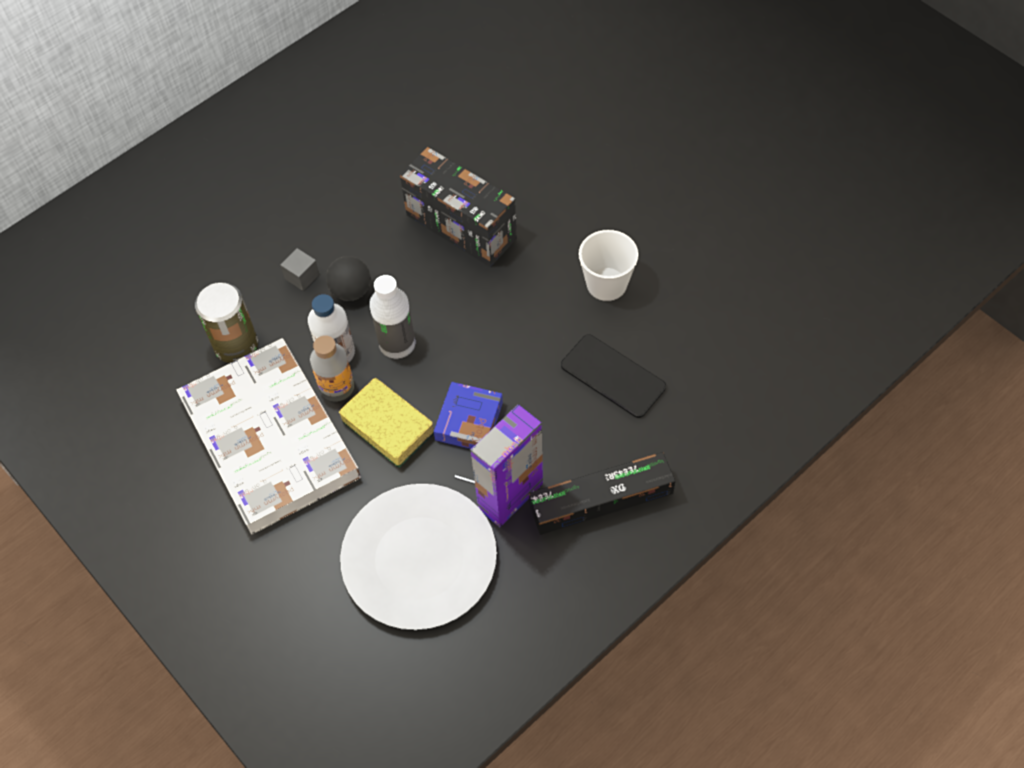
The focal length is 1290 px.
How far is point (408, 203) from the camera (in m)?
1.994
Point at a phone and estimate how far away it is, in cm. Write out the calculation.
Location: (613, 376)
Opposite edges: (573, 349), (654, 402)
Size in pixels = sqrt((654 - 573)^2 + (402 - 349)^2) = 97 px
Actual size: about 14.4 cm
Depth = focal length * actual size / size in pixels = 1290 * 14.4 / 97 = 191.5 cm
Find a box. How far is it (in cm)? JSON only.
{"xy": [467, 415], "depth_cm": 181.6}
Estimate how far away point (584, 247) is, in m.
1.901
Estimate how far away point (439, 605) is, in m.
1.694
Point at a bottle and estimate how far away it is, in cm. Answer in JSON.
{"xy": [331, 323], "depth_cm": 181.0}
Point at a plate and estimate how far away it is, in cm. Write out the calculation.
Location: (418, 556)
Opposite edges: (341, 556), (495, 556)
Size in pixels = 495 - 341 = 154 px
Actual size: about 20.6 cm
Depth = focal length * actual size / size in pixels = 1290 * 20.6 / 154 = 172.6 cm
